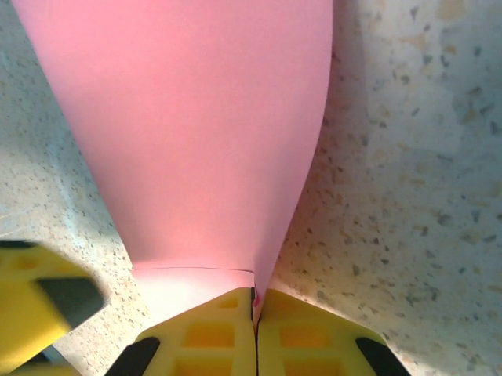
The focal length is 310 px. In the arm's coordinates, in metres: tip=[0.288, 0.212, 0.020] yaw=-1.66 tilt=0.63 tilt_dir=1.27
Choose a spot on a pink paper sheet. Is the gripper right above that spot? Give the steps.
Pink paper sheet: at (190, 101)
Going straight down, the gripper lands at: (280, 281)
Gap right in the image ≈ -0.030 m
Gap up in the image ≈ 0.059 m
Image right, in the arm's axes = (cos(yaw), sin(yaw)) = (cos(-1.66), sin(-1.66)) = (-0.089, -0.996)
Image up, in the arm's axes = (-sin(yaw), cos(yaw)) = (0.996, -0.089)
Move = gap right × image right + gap up × image up = -0.030 × (-0.089, -0.996) + 0.059 × (0.996, -0.089) = (0.061, 0.025) m
Target = tip + move = (0.288, 0.212) + (0.061, 0.025) = (0.349, 0.237) m
Length of the move = √(0.061² + 0.025²) = 0.066 m
Lined up (within 0.02 m)? 0.066 ≥ 0.02, so no
